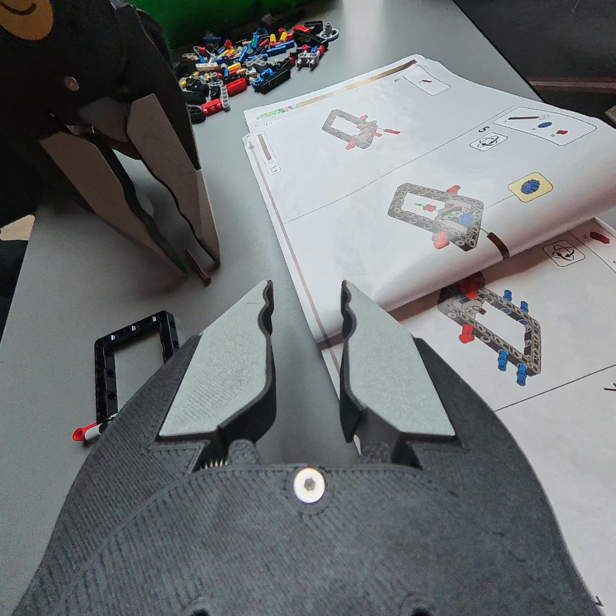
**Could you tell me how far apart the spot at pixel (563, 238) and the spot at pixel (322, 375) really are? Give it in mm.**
171 millimetres

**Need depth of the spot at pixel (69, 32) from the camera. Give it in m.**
0.121 metres

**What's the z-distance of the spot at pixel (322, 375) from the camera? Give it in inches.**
6.1 inches

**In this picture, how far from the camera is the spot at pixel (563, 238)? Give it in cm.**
16.0 centimetres

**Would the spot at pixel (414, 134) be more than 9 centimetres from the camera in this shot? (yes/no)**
yes

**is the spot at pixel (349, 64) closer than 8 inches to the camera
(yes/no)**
no

